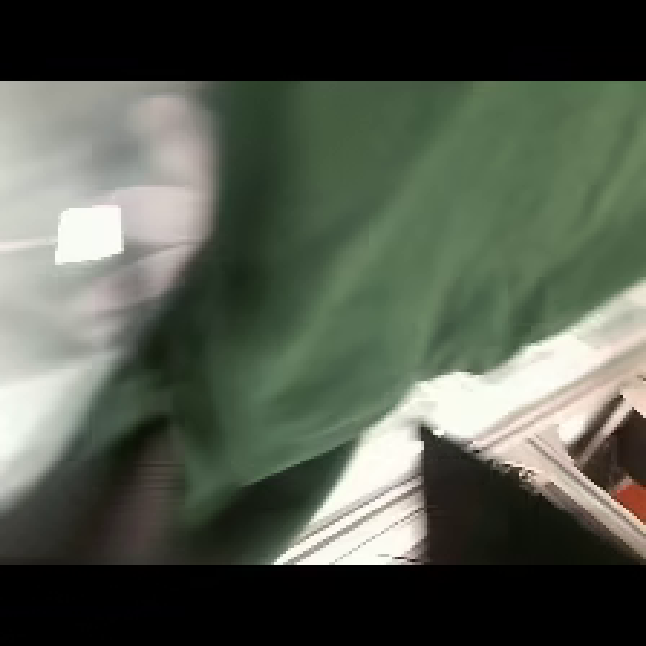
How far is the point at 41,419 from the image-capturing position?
180 millimetres

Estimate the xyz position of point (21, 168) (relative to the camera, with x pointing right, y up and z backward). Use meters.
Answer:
(-0.055, 0.033, -0.136)

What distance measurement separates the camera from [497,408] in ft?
1.369

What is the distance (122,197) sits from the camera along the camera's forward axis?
0.155 metres

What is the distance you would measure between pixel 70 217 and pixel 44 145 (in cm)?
1.8

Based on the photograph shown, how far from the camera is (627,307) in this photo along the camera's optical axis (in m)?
0.465

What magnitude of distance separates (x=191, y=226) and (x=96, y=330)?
0.116 feet

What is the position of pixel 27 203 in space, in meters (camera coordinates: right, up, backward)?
(-0.056, 0.027, -0.141)

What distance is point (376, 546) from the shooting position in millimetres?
417

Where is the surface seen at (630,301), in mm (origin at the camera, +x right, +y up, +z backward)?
(219, 22, -461)

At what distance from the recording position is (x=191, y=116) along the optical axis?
0.504ft

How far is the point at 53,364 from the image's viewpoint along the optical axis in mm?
172

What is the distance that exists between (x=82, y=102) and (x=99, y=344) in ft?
0.213

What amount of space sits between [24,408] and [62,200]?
0.058 m

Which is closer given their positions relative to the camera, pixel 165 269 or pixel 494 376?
pixel 165 269

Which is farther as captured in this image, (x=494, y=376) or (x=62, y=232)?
(x=494, y=376)

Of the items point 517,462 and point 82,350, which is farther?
point 517,462

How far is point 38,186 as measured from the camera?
0.140 metres

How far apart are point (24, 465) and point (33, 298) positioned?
54mm

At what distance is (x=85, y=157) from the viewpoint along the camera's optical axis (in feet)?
0.468
